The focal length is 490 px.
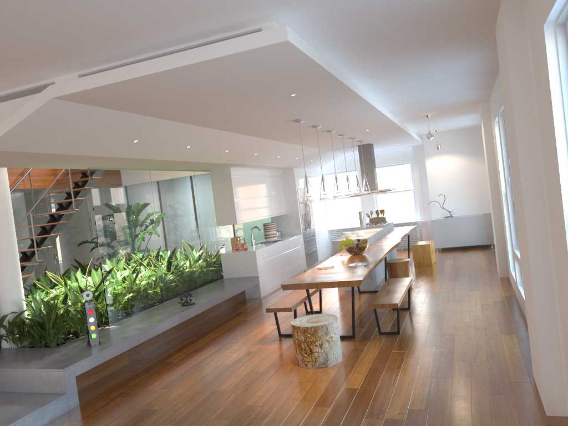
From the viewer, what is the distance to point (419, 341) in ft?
16.4

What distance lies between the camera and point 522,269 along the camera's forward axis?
12.2 feet

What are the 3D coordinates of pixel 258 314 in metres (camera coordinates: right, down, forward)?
(-0.37, 1.47, 7.15)

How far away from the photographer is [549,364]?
3182 mm

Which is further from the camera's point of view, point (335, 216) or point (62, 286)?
point (335, 216)

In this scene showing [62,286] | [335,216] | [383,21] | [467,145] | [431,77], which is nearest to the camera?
[383,21]

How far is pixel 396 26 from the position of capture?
3426mm

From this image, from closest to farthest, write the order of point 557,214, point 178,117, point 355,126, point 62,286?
point 557,214 < point 178,117 < point 62,286 < point 355,126

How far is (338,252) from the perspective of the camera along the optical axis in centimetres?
807

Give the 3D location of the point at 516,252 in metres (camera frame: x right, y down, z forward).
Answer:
(2.74, 0.47, 5.79)

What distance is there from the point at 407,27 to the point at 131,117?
2.47m

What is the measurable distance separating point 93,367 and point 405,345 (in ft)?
9.96

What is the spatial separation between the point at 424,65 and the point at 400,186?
26.6ft

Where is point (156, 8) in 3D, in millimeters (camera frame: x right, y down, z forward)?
(-683, -1095, 2628)

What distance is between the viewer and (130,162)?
19.1 feet

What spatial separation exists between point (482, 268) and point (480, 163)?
11.8 feet

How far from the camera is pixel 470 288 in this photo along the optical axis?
715 cm

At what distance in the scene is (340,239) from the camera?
815cm

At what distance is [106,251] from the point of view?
234 inches

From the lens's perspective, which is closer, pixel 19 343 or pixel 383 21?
pixel 383 21

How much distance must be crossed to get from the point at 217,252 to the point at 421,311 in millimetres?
3742

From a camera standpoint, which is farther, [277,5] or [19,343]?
[19,343]

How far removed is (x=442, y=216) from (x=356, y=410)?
8.70m
